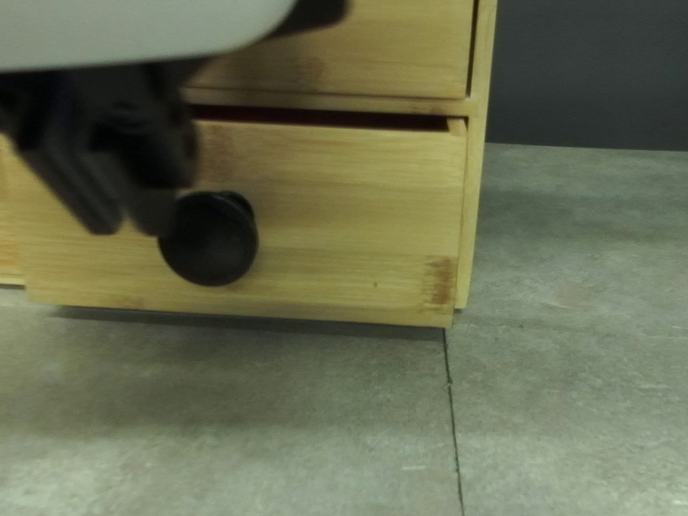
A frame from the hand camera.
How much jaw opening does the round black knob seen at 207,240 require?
3.1 cm.
